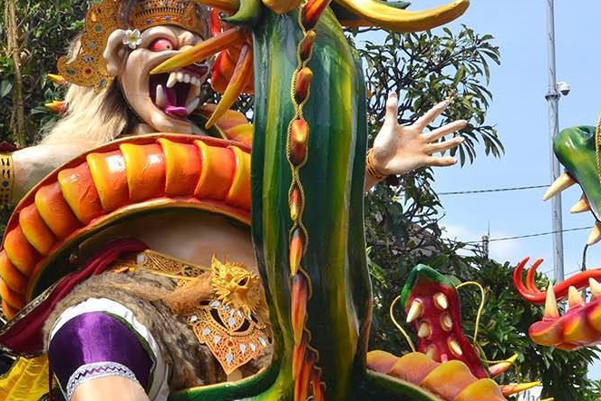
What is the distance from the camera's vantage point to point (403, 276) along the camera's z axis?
8.51m

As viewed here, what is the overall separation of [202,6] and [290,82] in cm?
113

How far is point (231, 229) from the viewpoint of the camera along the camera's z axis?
13.1ft

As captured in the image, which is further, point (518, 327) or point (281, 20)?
point (518, 327)

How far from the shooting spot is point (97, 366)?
11.2ft

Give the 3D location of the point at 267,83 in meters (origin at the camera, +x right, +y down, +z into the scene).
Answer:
(-0.08, -0.31, 3.45)

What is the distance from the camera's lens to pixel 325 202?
3393mm

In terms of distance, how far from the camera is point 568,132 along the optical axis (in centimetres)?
395

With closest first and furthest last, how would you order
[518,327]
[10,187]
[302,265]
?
[302,265] < [10,187] < [518,327]

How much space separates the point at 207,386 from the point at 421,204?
4.76 metres

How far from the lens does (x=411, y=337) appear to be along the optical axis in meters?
4.68

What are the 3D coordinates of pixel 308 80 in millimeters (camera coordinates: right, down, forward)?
(21, -306, 3378)

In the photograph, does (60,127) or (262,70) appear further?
(60,127)

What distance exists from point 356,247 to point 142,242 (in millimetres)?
821

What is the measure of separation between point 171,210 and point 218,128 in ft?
1.91

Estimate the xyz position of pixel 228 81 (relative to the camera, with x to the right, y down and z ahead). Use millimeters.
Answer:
(-219, -365, 4057)

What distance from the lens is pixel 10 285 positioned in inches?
164

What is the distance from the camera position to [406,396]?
3.82 meters

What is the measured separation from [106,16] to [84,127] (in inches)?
14.8

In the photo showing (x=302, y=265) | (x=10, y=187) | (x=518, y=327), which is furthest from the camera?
(x=518, y=327)

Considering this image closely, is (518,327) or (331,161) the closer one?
(331,161)

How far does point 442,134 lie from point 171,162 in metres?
0.89

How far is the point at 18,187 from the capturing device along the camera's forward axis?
13.7 ft
